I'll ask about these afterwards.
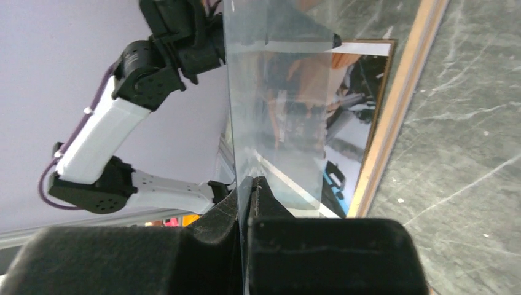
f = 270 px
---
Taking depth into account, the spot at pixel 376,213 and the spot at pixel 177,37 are 36.7 centimetres apart.
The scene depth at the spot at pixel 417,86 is 33.6 centimetres.
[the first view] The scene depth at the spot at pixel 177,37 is 32.3 centimetres.
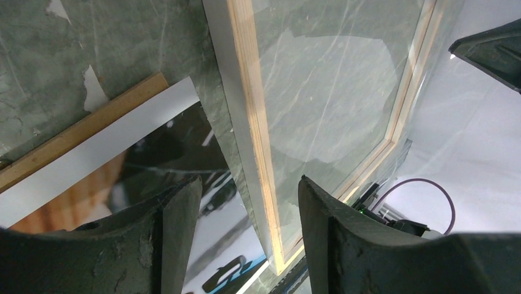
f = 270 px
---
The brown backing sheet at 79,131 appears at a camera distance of 11.6 centimetres.
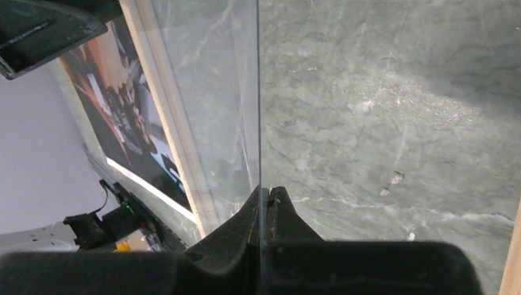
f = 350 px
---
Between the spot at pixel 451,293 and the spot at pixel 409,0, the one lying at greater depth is the spot at pixel 409,0.
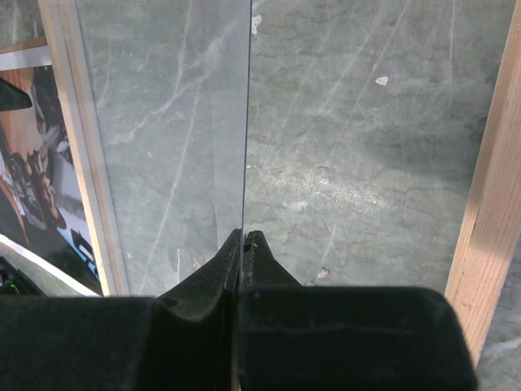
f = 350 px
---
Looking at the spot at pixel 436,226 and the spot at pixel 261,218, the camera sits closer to the spot at pixel 436,226.
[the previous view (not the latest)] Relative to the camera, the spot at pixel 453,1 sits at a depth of 12.9 centimetres.
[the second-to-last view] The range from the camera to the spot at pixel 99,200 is 100.9 centimetres.
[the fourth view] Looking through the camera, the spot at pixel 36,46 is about 33.7 centimetres away.
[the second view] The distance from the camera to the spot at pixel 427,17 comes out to 36.4 centimetres.
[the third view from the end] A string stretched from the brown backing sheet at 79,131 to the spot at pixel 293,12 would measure 14.8 centimetres.
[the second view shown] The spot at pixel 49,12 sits 9.4 centimetres from the camera.
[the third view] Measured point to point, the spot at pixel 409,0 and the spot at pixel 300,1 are 6.3 centimetres apart.
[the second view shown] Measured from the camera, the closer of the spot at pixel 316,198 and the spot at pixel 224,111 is the spot at pixel 316,198.
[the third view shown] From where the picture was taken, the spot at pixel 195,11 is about 26.7 centimetres away.
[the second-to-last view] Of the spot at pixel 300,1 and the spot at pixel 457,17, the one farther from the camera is the spot at pixel 300,1.
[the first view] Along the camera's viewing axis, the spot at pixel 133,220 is 86.5 centimetres out.
